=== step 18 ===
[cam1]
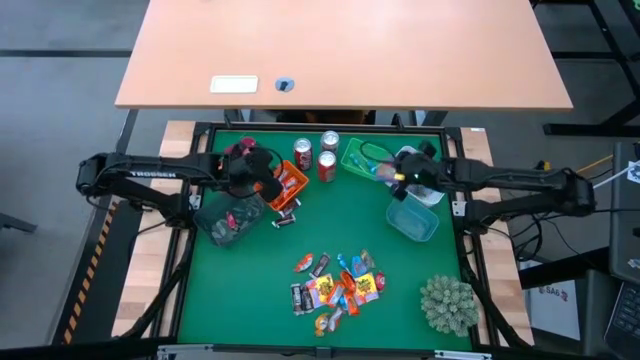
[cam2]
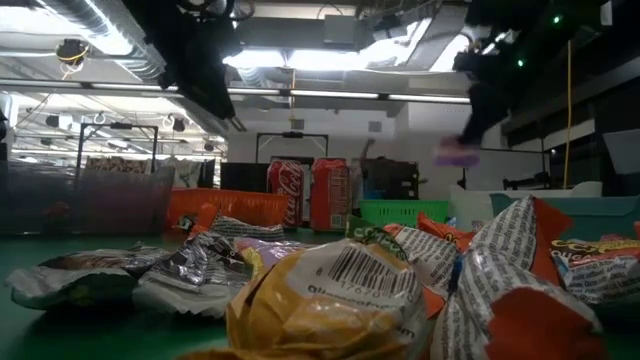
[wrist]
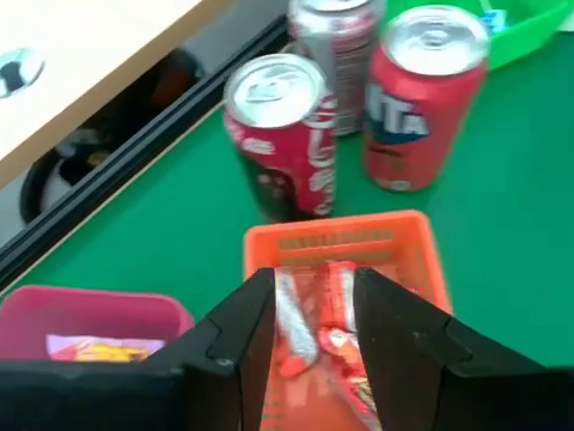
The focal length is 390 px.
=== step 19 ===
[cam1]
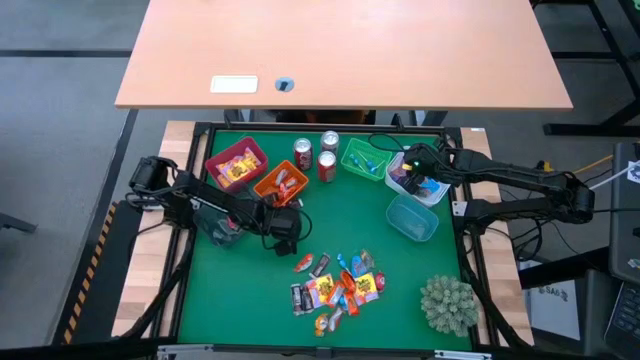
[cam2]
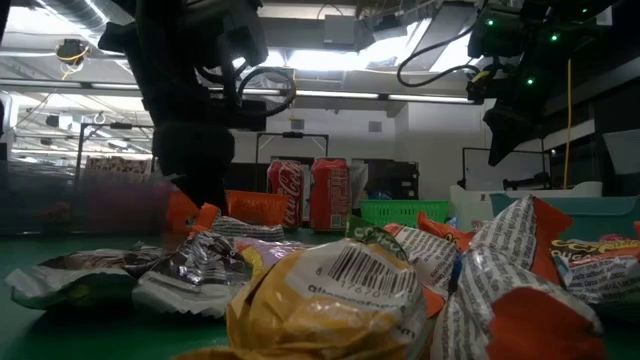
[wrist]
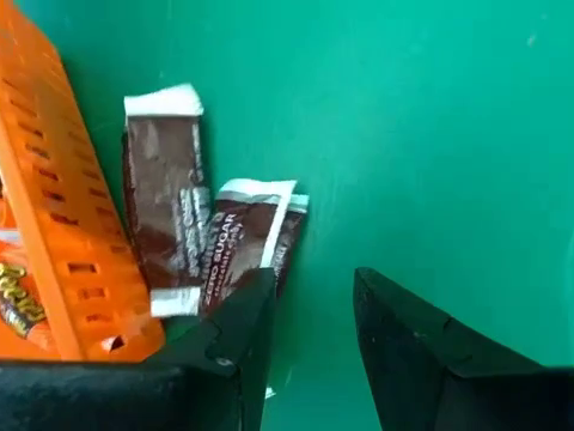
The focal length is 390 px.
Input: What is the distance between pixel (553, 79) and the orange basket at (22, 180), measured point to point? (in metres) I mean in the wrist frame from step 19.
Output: 0.149
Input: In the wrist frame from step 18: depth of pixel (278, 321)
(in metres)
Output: 0.251
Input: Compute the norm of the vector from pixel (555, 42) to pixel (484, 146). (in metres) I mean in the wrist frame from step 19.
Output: 0.037
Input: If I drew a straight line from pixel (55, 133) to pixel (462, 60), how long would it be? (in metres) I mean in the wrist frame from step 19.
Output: 0.130
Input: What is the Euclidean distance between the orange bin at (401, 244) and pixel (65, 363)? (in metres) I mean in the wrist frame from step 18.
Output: 0.250
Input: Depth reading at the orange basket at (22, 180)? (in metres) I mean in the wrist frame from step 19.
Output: 0.088
